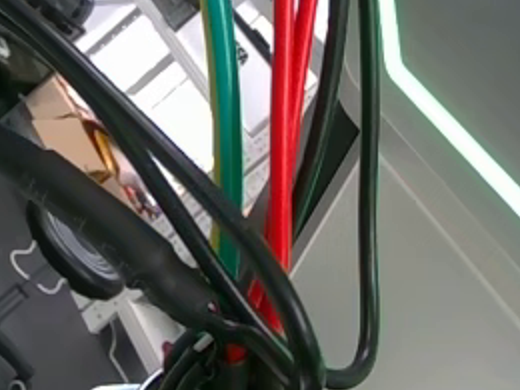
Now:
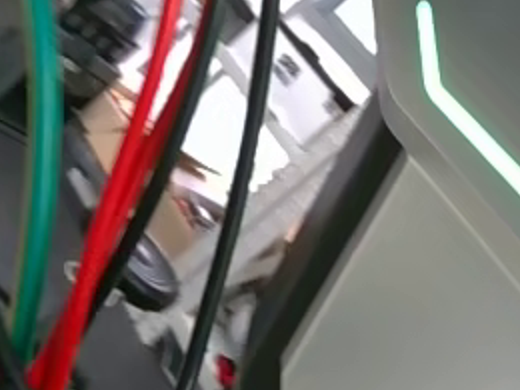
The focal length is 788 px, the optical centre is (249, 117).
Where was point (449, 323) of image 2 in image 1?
[407, 317]
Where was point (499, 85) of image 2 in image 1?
[462, 64]
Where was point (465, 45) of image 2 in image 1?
[426, 21]
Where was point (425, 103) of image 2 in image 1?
[384, 83]
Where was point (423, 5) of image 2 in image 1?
out of view
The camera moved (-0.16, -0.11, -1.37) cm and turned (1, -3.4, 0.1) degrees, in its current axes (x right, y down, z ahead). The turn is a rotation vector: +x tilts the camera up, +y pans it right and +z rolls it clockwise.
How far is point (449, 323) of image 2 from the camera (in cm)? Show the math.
Same point in image 1: (407, 317)
Lens distortion: small
Corrected for the turn = (407, 317) rotated by (-1, 3.4, -0.1) degrees = (458, 334)
Disparity in y = 334 - 323 = 11 px
Pixels from centre = 334 - 117 = 217 px
Depth = (focal length × move down - pixels from centre × move ahead) / disparity = (788 × (-0.11) - 217 × (-1.37)) / 11 = (-86.68 - (-297.29)) / 11 = 210.61 / 11 = 19.1 cm
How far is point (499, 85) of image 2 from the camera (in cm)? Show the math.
Same point in image 1: (462, 64)
Lens distortion: small
Corrected for the turn = (462, 64) rotated by (-1, 3.4, -0.1) degrees = (513, 77)
Disparity in x = 513 - 499 = 14 px
Pixels from centre = 513 - 249 = 264 px
Depth = (focal length × move right - pixels from centre × move ahead) / disparity = (788 × (-0.16) - 264 × (-1.37)) / 14 = (-126.08 - (-361.68)) / 14 = 235.6 / 14 = 16.8 cm
